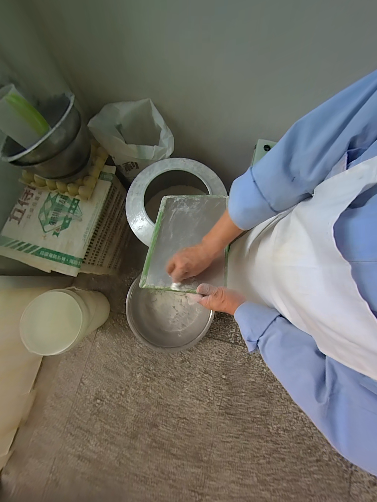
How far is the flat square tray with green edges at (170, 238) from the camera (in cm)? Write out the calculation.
Edge pixels: (184, 195), (184, 292)
Actual size ≈ 28.7 cm
Apparent size = 292 - 195 = 97 px
Focal length ≈ 170 px
Depth = focal length × actual size / apparent size = 170 × 28.7 / 97 = 50.3 cm
